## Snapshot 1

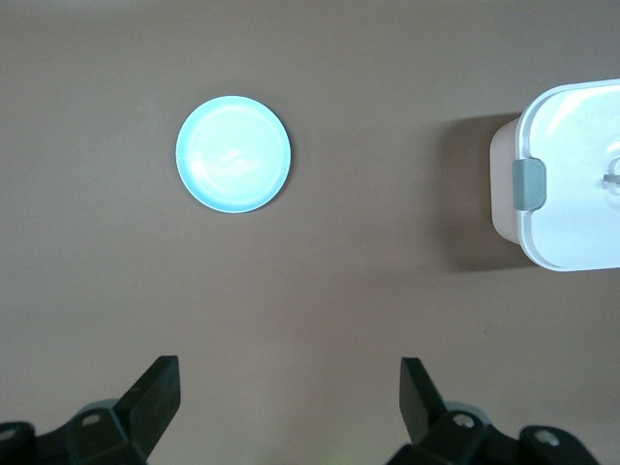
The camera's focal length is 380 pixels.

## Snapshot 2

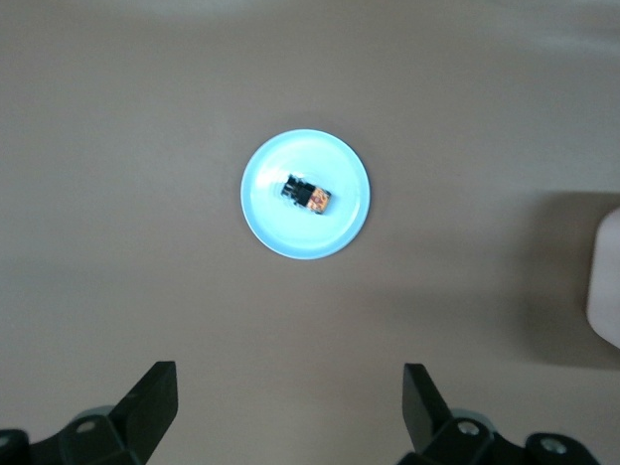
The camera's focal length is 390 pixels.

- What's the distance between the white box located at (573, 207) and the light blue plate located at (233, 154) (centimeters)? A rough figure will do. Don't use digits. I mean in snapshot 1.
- forty-nine centimetres
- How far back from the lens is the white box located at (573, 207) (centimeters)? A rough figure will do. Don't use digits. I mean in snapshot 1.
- forty-eight centimetres
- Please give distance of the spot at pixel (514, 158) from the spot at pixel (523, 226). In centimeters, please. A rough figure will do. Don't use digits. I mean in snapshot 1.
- nine centimetres
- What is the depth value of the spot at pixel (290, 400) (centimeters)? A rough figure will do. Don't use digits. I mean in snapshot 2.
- sixty-one centimetres
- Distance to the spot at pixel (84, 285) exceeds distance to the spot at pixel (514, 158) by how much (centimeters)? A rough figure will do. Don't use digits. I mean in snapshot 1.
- seventeen centimetres
